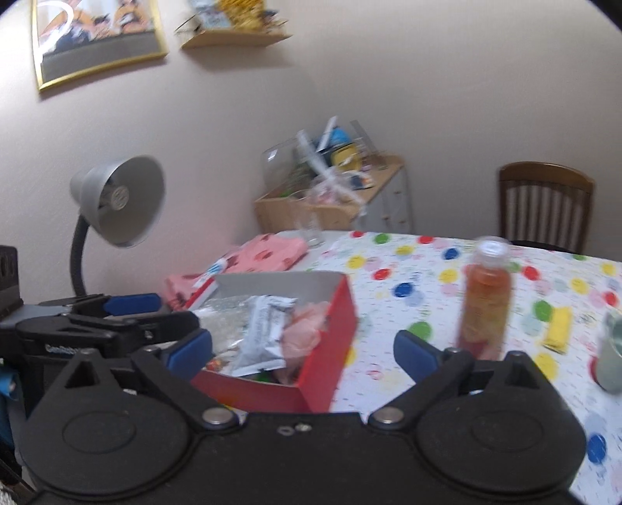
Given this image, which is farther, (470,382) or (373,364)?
(373,364)

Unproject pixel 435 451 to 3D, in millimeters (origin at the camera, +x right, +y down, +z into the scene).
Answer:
(25, 36, 43)

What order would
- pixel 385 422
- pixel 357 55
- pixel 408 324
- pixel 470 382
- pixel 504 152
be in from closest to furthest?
pixel 385 422
pixel 470 382
pixel 408 324
pixel 504 152
pixel 357 55

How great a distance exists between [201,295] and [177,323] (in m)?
0.363

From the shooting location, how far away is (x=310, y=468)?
43 mm

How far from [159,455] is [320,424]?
34 millimetres

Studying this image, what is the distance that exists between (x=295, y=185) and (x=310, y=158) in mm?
112

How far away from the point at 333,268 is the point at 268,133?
64.0cm

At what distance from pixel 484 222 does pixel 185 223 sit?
1229 mm

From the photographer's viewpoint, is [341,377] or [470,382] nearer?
[470,382]

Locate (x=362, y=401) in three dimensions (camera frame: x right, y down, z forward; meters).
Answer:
(0.081, 0.189, 0.365)

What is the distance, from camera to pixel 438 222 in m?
1.281

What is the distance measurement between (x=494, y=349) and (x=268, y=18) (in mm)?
1190

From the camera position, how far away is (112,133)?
0.562 meters

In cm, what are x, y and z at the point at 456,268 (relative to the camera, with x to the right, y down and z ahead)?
(31.4, 0.7, 54.2)

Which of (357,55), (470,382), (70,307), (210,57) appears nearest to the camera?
(470,382)

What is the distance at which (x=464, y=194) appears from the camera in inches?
44.60

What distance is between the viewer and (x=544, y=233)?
0.956m

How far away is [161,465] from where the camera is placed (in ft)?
0.124

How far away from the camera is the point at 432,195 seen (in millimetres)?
1227

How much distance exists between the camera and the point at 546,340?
32.0 centimetres

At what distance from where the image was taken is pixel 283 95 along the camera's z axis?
1054mm

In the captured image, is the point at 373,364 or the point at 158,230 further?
the point at 158,230
